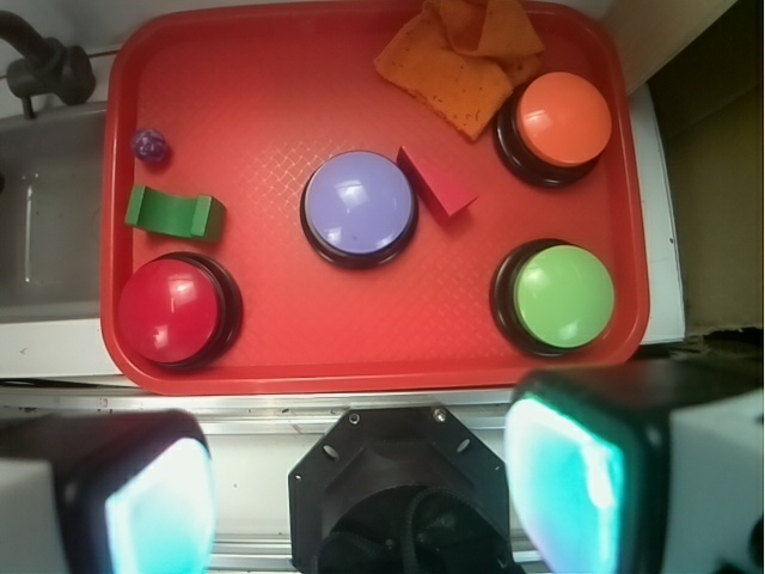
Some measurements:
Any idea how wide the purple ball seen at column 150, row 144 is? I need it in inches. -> 1.0
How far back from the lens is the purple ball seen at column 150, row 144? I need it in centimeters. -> 28.1
